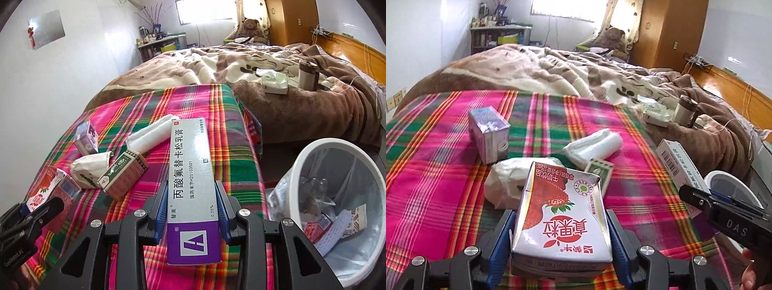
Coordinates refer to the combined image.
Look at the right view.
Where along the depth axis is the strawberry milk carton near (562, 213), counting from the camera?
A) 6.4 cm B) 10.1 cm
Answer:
B)
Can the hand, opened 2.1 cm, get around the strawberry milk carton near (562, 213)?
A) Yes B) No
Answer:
B)
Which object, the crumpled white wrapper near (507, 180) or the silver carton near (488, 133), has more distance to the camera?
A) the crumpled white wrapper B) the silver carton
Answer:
B)
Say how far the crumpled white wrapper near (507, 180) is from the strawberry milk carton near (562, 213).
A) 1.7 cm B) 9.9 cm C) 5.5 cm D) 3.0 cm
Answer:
B)
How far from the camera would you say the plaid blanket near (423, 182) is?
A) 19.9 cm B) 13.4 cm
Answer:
A)
